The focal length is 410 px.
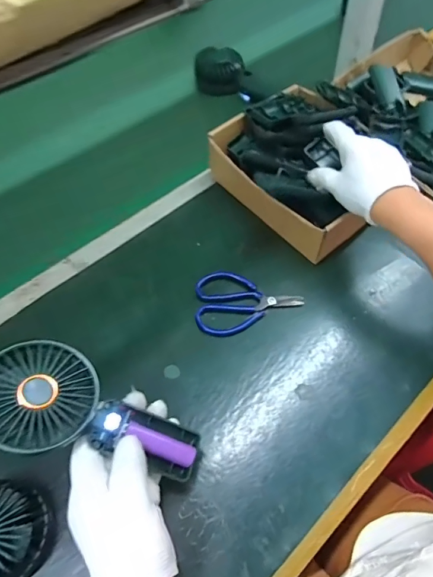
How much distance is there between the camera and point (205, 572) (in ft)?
1.161

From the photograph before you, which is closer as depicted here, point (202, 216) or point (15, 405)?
point (15, 405)

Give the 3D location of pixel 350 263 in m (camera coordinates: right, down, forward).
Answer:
(0.176, -0.032, 0.518)

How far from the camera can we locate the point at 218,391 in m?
0.441

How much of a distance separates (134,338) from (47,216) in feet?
1.641

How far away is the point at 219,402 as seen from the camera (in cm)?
43.4

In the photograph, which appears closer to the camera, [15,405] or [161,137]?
[15,405]

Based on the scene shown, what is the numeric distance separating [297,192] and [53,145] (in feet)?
1.922

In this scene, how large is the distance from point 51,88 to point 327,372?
2.535 ft

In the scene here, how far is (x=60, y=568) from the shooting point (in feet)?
1.218

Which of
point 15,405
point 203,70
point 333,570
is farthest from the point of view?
point 203,70

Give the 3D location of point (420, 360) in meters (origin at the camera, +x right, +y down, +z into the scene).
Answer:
(0.246, 0.087, 0.462)

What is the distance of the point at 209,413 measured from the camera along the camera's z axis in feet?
1.403

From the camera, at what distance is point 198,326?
0.480 metres

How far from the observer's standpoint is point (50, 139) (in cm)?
85.4

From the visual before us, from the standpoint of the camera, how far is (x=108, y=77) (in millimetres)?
879

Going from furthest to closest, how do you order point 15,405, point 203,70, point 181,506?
point 203,70
point 181,506
point 15,405

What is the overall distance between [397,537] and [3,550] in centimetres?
40.5

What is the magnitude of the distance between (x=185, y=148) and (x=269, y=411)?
26.65 inches

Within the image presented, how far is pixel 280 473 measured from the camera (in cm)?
39.5

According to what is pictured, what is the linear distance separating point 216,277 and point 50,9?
1.965 feet

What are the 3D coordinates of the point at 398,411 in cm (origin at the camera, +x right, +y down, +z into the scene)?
(20.0, 13.5, 42.1)

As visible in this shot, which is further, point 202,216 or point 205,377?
point 202,216
